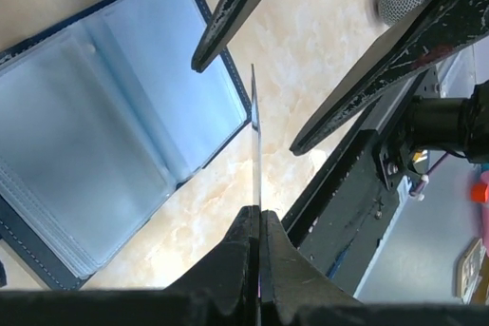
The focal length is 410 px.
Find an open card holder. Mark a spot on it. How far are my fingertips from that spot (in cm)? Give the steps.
Where the fingertips would meet: pixel (257, 220), depth ≈ 14.9 cm
Open card holder: pixel (66, 139), depth ≈ 18.0 cm
Forward = object depth − fingertip depth = 18.0 − 14.9 = 3.1 cm
Right of the fingertips ≈ -8.4 cm
Down from the fingertips ≈ -3.2 cm
Straight-line distance = √(forward² + right² + down²) = √(3.1² + (-8.4)² + (-3.2)²) = 9.5 cm
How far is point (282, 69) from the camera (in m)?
0.307
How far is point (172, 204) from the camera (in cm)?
24.1
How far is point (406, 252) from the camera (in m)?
0.540
